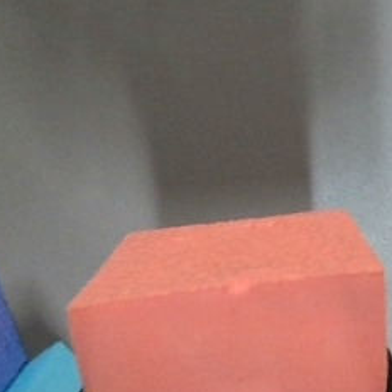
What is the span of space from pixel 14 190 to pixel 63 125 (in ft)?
0.109

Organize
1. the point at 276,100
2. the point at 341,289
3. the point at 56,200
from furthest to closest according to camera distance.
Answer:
the point at 56,200 → the point at 276,100 → the point at 341,289

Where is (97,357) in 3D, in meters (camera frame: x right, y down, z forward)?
(-0.018, 0.030, 0.129)

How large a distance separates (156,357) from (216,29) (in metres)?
0.153

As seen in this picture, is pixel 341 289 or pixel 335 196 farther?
pixel 335 196

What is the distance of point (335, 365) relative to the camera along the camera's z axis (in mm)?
123

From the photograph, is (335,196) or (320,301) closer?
(320,301)

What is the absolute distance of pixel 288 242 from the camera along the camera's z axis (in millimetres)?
148

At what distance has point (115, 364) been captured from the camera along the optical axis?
0.128 metres

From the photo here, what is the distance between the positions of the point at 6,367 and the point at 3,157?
8.2cm

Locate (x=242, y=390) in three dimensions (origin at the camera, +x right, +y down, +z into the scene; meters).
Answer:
(0.009, 0.036, 0.125)

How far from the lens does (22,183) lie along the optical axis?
27.3 cm

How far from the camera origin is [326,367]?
0.123 meters

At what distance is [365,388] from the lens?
0.407 ft

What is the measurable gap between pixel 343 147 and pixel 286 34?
0.163 ft

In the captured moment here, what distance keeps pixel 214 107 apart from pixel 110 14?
5.3cm

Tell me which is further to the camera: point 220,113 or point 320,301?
point 220,113

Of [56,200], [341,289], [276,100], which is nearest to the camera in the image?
[341,289]

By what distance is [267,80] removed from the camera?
0.249 m

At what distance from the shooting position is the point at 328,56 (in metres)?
0.244

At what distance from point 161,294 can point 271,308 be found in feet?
0.067

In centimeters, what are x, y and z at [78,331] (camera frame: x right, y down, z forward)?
(-2.1, 2.5, 12.9)

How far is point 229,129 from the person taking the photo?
0.256m
